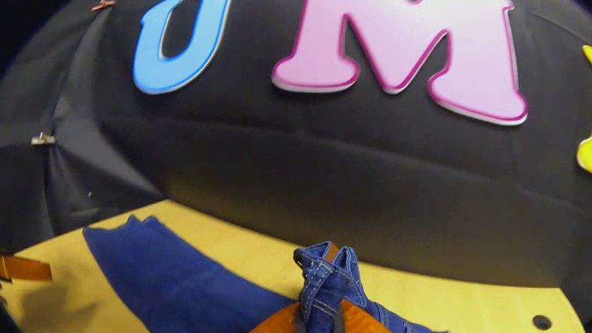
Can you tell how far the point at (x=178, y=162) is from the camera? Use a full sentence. The estimated depth of the point at (x=178, y=162) from the camera is 51.1 cm.
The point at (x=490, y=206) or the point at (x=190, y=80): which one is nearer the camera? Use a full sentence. Looking at the point at (x=490, y=206) and the point at (x=190, y=80), what sits nearer the lens is the point at (x=490, y=206).
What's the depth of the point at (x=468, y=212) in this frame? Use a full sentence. Seen from the camera, the point at (x=468, y=212) lies at a depth of 31.5 cm.
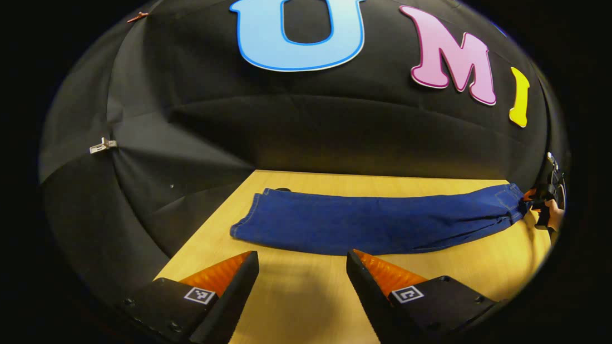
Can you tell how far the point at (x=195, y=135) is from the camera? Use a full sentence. The estimated depth of the point at (x=195, y=135) from the camera is 48.8 cm.
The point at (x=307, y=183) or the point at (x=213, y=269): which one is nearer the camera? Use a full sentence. Looking at the point at (x=307, y=183) and the point at (x=213, y=269), what sits nearer the lens is the point at (x=213, y=269).
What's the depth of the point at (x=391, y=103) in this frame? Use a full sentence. Seen from the camera, the point at (x=391, y=103) lies at a depth of 37.7 cm.
